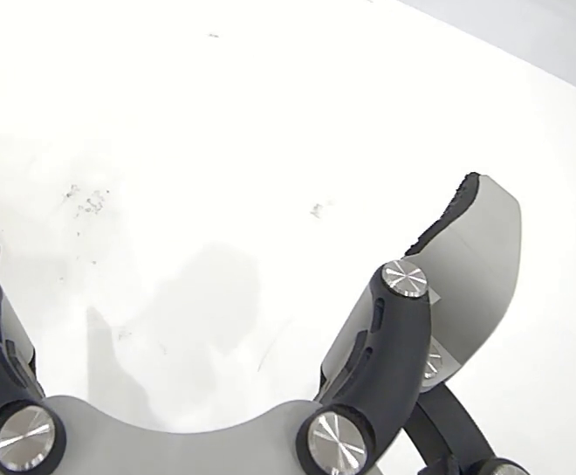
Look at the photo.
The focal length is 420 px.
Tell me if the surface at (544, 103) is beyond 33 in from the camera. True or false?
false

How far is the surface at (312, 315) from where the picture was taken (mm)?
Roughly 239 mm from the viewpoint.

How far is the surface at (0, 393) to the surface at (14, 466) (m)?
roughly 0.016 m

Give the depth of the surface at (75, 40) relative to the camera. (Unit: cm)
I'd say 26.9 cm.

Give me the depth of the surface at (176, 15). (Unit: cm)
Somewhere near 30.3 cm.

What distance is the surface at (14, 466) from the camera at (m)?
0.054 m.

